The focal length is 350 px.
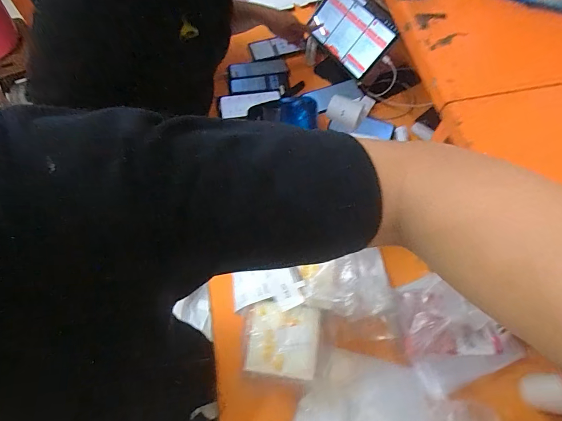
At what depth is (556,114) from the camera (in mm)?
455

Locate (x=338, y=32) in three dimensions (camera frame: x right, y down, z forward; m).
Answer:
(0.154, -0.476, 0.941)

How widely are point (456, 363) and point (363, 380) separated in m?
0.172

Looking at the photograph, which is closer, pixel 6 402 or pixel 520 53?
pixel 520 53

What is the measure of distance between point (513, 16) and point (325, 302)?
523 millimetres

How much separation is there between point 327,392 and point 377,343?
130mm

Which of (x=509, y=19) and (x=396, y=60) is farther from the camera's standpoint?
(x=396, y=60)

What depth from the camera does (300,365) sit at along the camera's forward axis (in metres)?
0.542

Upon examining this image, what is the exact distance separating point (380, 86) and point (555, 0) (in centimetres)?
41.2

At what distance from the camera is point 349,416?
63.0cm

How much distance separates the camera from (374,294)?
68.9 cm

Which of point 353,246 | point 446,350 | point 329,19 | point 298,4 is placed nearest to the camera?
point 353,246

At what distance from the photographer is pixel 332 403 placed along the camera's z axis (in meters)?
0.640

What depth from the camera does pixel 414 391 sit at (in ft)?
2.103

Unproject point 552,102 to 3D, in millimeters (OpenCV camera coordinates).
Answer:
(352, -139, 455)

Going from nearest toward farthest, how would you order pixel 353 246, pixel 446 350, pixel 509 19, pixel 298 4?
pixel 353 246 < pixel 509 19 < pixel 446 350 < pixel 298 4

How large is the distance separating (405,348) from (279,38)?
82.2cm

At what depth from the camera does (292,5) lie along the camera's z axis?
107.7 cm

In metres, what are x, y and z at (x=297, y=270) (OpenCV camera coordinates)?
(0.028, 0.098, 0.576)

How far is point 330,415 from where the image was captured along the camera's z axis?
63.1 centimetres

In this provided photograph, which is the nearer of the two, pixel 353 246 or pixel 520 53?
pixel 353 246

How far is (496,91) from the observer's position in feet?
1.524

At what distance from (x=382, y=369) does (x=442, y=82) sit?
50.5 cm
